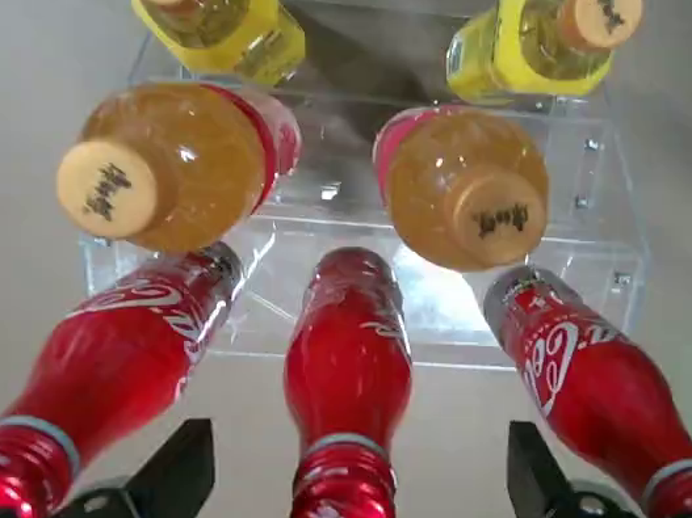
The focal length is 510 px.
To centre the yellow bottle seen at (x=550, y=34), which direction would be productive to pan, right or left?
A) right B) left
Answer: A) right
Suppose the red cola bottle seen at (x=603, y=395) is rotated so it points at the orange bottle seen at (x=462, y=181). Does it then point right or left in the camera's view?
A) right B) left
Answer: B) left
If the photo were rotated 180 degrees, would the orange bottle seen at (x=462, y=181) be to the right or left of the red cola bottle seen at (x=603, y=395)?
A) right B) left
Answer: A) right
